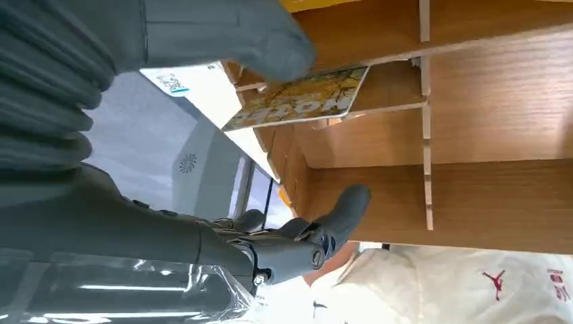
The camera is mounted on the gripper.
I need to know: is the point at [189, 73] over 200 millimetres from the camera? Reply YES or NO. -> YES
